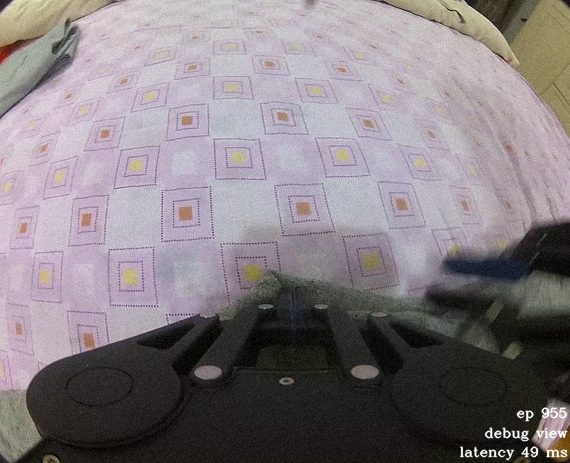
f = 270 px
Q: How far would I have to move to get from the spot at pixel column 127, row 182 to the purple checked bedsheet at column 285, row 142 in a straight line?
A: Approximately 10.5 cm.
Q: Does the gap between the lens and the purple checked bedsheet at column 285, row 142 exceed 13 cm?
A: Yes.
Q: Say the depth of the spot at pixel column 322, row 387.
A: 5.6 cm from the camera.
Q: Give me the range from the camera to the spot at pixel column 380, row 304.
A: 13.9 cm.
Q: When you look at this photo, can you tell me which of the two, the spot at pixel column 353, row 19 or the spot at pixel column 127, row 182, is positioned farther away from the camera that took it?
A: The spot at pixel column 353, row 19 is farther.
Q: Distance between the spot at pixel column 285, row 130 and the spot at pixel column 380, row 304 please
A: Looks like 12.6 cm.
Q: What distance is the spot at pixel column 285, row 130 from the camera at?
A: Maybe 17.4 cm.
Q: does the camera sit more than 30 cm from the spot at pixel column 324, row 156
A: No.
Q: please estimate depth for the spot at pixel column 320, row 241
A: About 15.2 cm.
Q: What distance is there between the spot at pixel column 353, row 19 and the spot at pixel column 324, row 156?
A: About 29.6 cm apart.
